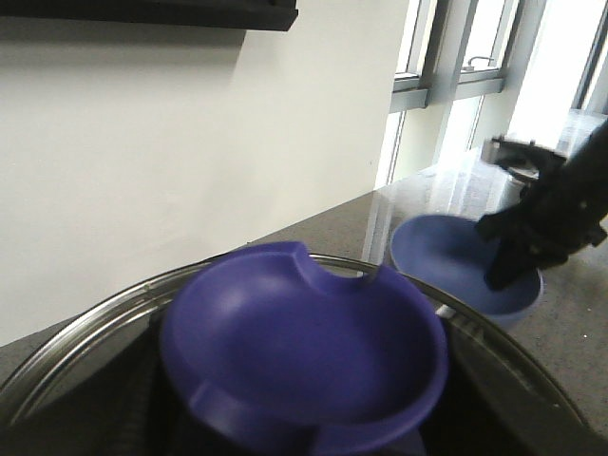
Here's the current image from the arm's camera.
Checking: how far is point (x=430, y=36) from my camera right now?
151 cm.

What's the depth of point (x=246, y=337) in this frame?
11 cm.

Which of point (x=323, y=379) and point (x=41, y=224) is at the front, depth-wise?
Point (x=323, y=379).

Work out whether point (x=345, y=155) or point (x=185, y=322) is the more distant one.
Point (x=345, y=155).

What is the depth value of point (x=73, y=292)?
48 cm.

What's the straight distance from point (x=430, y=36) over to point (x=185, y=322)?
159 cm.

